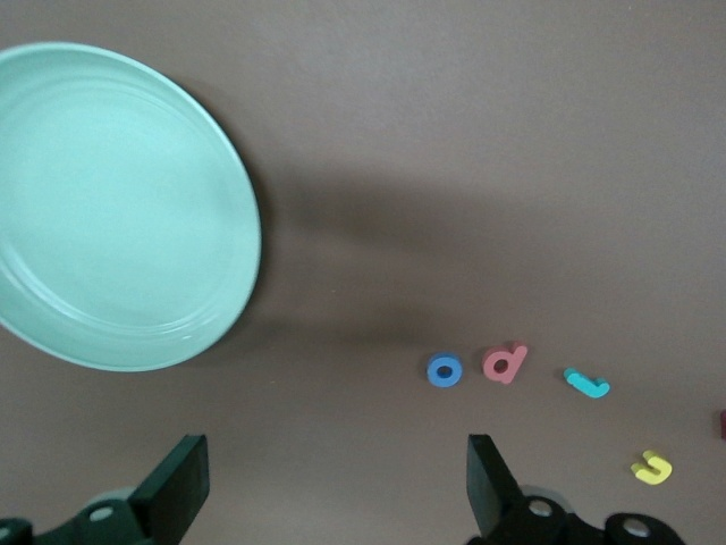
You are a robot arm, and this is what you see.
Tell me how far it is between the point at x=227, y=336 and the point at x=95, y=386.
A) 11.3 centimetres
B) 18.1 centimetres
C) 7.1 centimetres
A
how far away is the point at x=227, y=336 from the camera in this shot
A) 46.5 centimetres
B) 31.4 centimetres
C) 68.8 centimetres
B
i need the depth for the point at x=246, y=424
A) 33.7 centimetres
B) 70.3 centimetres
A
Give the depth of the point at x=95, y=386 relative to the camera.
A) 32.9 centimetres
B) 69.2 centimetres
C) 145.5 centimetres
A
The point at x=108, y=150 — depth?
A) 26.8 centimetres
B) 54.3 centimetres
A
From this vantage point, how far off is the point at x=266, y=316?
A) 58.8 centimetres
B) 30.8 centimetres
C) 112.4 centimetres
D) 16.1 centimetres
B
